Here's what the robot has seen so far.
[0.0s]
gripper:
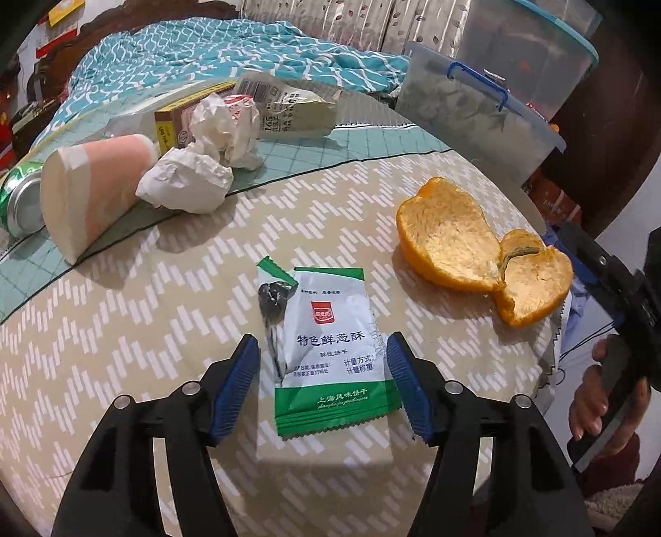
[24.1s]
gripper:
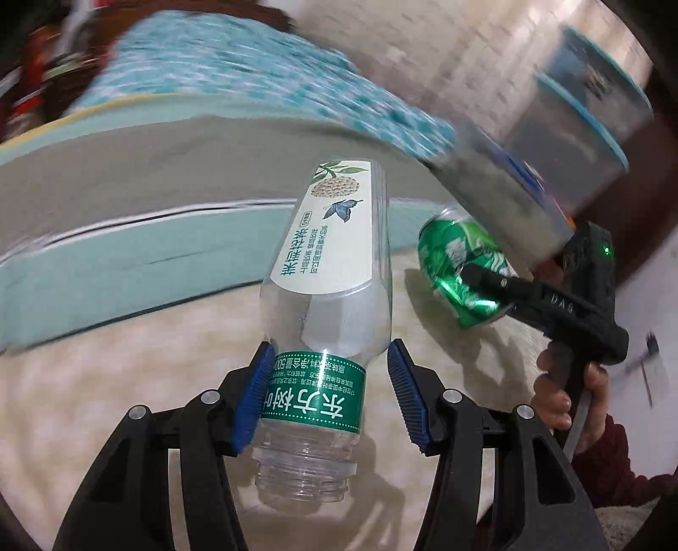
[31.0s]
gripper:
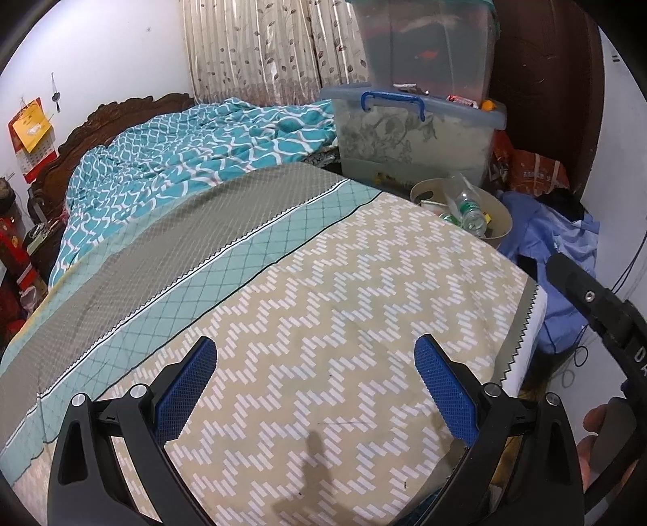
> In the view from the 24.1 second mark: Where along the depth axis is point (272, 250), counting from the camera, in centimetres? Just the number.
20.4
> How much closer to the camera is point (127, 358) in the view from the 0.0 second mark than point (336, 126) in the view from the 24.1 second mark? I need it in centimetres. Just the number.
34.2
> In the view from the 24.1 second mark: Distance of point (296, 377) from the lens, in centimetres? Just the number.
9.3
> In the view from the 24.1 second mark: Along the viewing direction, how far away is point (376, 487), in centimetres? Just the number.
12.8
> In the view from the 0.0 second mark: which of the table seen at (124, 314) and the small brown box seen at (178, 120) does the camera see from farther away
small brown box
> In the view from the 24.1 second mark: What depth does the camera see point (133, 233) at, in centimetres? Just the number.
15.3
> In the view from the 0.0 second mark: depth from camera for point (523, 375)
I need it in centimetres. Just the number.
14.7
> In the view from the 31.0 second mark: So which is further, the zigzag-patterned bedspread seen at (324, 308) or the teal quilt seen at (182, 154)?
teal quilt
